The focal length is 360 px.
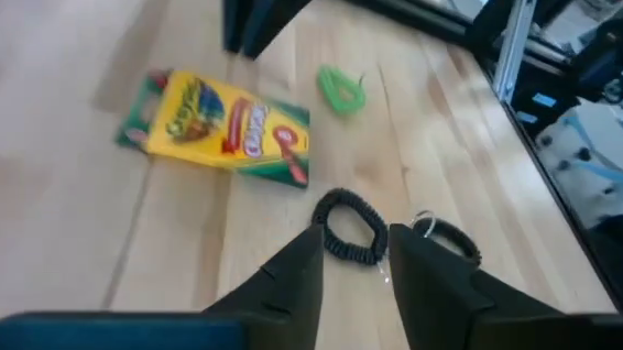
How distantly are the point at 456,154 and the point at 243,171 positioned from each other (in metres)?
0.207

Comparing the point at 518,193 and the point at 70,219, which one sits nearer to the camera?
the point at 70,219

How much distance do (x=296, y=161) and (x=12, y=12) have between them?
20.5cm

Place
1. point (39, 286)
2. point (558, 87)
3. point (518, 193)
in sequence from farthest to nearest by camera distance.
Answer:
1. point (558, 87)
2. point (518, 193)
3. point (39, 286)

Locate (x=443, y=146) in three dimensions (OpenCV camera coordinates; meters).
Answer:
(0.123, -0.026, 0.328)

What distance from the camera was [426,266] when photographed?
77mm

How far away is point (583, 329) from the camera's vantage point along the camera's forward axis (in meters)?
0.037

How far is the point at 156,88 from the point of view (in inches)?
9.48

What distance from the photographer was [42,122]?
196 millimetres

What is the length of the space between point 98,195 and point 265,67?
0.168 m

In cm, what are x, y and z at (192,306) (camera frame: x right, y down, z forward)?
(-5.5, 6.1, 16.7)

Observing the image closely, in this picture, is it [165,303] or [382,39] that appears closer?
[165,303]

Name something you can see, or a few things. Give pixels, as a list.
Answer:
- green ring [341,89]

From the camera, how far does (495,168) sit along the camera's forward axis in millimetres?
337

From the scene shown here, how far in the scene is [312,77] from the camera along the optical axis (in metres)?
0.316

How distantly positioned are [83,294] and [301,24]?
30.4 centimetres

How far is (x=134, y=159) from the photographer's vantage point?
0.203 metres

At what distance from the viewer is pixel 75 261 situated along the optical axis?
161 millimetres
